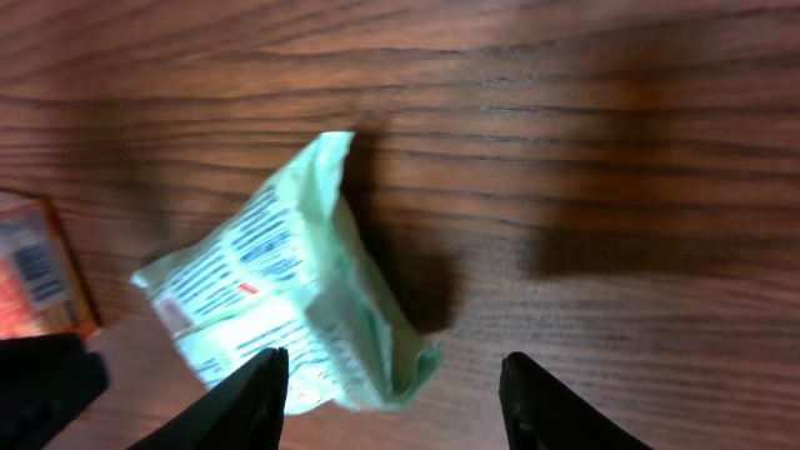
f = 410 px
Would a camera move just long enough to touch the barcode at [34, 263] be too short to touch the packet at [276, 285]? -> no
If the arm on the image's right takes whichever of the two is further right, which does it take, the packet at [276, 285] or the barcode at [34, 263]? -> the packet
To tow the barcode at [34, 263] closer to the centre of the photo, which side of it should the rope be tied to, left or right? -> right
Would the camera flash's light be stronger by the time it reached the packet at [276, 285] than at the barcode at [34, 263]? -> yes
